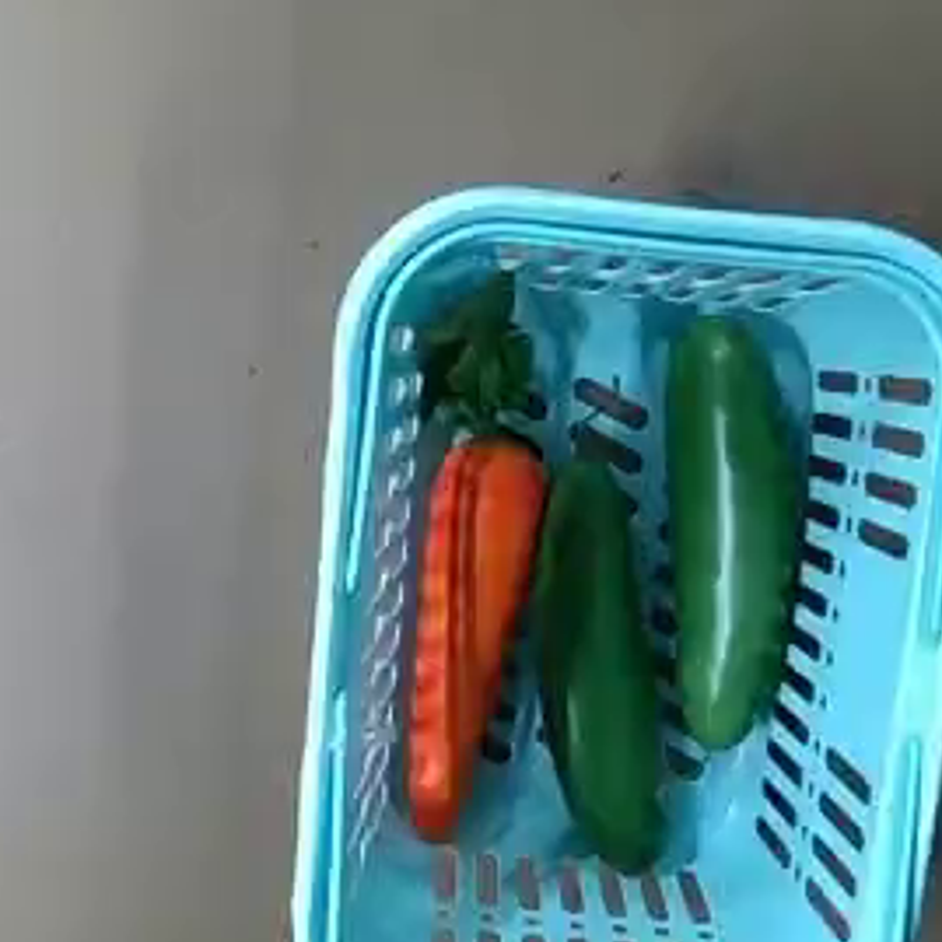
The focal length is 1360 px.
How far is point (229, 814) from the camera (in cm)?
58.1
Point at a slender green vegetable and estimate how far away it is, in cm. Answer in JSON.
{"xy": [733, 467], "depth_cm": 51.9}
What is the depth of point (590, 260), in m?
0.46
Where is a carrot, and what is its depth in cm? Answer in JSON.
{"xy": [485, 513], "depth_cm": 51.7}
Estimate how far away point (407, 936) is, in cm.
48.2
